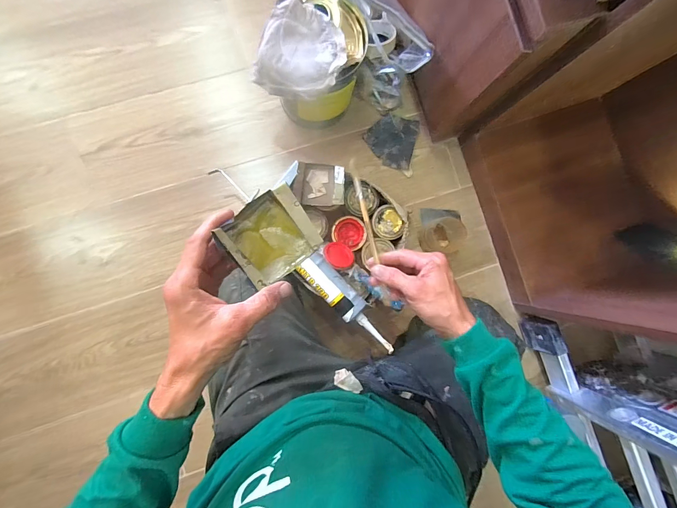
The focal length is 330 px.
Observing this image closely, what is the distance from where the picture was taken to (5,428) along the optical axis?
708mm

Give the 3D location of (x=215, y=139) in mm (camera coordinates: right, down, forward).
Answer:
(-279, -259, 758)

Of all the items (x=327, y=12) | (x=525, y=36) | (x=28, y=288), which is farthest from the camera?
(x=28, y=288)

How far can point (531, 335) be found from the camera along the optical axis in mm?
800

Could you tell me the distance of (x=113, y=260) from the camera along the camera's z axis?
0.72 metres

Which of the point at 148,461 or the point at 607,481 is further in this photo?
the point at 607,481

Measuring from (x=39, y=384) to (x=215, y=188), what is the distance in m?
0.56

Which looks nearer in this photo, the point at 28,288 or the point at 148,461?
the point at 148,461

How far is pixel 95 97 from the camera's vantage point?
0.74 meters

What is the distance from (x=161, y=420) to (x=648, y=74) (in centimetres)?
101.1

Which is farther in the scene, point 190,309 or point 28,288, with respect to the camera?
point 28,288

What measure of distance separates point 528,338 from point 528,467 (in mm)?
538

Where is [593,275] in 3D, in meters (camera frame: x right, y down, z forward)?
(0.638, 0.054, 0.835)

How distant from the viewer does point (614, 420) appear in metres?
0.63

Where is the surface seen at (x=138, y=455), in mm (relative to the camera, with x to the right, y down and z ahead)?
(-162, 163, 271)

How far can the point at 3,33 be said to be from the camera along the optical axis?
0.73 metres

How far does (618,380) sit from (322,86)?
2.846 feet

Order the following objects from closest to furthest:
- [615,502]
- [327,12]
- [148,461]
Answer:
[148,461] → [615,502] → [327,12]

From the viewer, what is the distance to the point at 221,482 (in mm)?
375

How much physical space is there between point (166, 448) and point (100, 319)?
56.4cm

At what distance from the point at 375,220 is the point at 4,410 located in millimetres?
882

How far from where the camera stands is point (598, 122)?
76.4 cm

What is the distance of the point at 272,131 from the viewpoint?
2.605 feet
